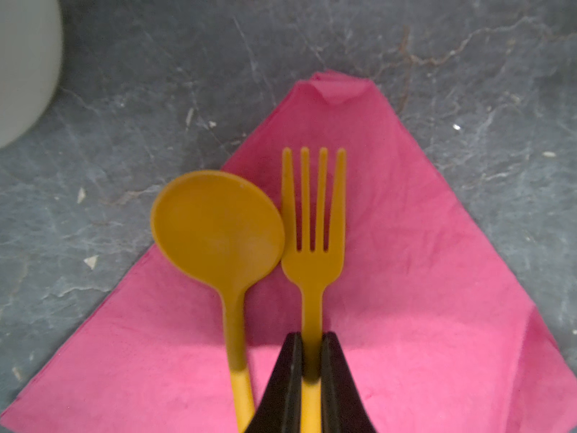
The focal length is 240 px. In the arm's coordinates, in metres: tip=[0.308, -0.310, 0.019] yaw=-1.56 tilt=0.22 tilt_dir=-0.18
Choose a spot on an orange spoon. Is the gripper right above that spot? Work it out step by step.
Orange spoon: at (217, 224)
Going straight down, the gripper lands at: (307, 349)
Error right in the image ≈ -0.028 m
Error up in the image ≈ 0.048 m
Image right, in the arm's axes = (cos(yaw), sin(yaw)) = (cos(-1.56), sin(-1.56)) = (0.011, -1.000)
Image up, in the arm's axes = (-sin(yaw), cos(yaw)) = (1.000, 0.011)
Move = error right × image right + error up × image up = -0.028 × (0.011, -1.000) + 0.048 × (1.000, 0.011) = (0.048, 0.029) m
New position = tip + move = (0.308, -0.310) + (0.048, 0.029) = (0.356, -0.281) m
Distance to move = √(0.048² + 0.029²) = 0.056 m
Lined up (within 0.02 m)? 0.056 ≥ 0.02, so no
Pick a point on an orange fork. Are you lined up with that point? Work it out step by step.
Orange fork: at (313, 269)
Going straight down, the gripper lands at: (307, 349)
Error right in the image ≈ 0.002 m
Error up in the image ≈ 0.031 m
Image right, in the arm's axes = (cos(yaw), sin(yaw)) = (cos(-1.56), sin(-1.56)) = (0.011, -1.000)
Image up, in the arm's axes = (-sin(yaw), cos(yaw)) = (1.000, 0.011)
Move = error right × image right + error up × image up = 0.002 × (0.011, -1.000) + 0.031 × (1.000, 0.011) = (0.031, -0.002) m
New position = tip + move = (0.308, -0.310) + (0.031, -0.002) = (0.339, -0.312) m
Distance to move = √(0.031² + (-0.002)²) = 0.031 m
Lined up (within 0.02 m)? 0.031 ≥ 0.02, so no
